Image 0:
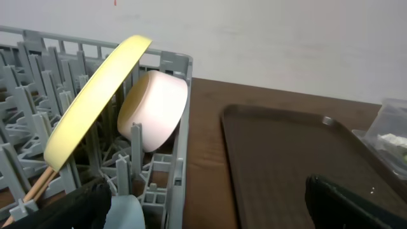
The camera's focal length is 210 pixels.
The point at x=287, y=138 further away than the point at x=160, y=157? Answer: Yes
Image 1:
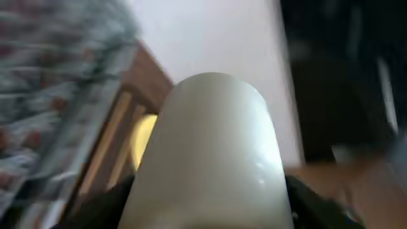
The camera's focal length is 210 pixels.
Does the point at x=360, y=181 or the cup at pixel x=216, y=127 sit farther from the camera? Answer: The point at x=360, y=181
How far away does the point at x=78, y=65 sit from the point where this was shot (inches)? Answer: 15.1 inches
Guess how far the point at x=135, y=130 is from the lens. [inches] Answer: 19.4 inches
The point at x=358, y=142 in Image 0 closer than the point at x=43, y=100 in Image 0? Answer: No
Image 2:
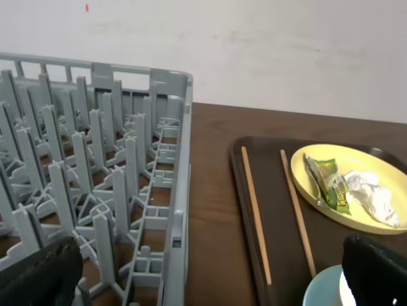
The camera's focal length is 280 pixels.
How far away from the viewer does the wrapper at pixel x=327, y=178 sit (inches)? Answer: 15.1 inches
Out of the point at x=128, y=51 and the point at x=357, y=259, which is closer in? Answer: The point at x=357, y=259
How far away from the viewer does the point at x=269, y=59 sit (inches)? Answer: 21.9 inches
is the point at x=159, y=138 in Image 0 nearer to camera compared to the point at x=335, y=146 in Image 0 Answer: Yes
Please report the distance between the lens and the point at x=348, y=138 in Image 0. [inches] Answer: 17.7 inches
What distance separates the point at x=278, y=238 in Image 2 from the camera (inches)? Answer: 12.1 inches
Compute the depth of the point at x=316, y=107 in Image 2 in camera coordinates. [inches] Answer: 24.2 inches
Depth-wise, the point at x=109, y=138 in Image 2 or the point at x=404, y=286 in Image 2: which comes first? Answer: The point at x=404, y=286 in Image 2
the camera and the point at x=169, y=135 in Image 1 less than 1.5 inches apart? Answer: No
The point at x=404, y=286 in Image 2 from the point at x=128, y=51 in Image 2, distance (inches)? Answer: 22.5 inches
